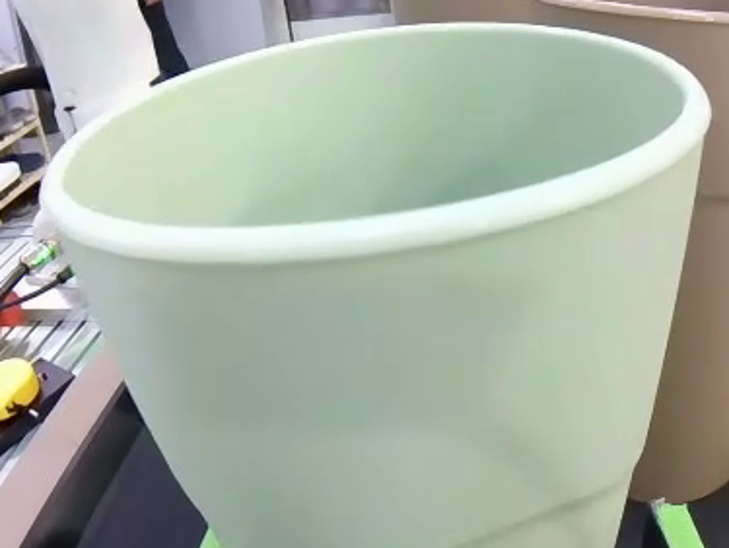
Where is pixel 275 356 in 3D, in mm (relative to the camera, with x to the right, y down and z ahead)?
(-8, 8, 65)

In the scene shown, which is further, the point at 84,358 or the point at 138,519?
the point at 84,358

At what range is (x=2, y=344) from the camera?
2.113 ft

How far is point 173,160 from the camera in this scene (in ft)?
0.352

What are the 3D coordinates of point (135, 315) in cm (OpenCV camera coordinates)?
(-2.4, 0.4, 7.0)

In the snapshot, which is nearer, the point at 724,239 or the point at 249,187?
the point at 249,187

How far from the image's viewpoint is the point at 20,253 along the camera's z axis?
0.820 meters

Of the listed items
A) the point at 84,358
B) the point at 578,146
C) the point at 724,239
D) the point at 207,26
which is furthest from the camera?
the point at 207,26

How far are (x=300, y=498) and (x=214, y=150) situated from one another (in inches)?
2.44

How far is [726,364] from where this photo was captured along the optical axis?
0.172m

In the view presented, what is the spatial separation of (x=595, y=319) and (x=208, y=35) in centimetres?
404.5

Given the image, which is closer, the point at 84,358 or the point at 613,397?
the point at 613,397

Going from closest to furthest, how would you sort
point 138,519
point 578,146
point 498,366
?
point 498,366, point 578,146, point 138,519

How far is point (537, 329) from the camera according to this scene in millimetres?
65

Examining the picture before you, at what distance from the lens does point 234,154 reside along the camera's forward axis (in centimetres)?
11.7

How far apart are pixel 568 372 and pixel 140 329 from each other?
44 mm

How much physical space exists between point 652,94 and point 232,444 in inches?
2.81

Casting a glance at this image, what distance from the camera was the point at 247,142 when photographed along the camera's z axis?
0.118 meters

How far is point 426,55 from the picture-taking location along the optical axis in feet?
0.389

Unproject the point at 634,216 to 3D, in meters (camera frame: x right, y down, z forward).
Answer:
(0.026, -0.006, 0.065)

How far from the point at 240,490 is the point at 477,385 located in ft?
0.104

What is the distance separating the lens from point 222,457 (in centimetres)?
7.6
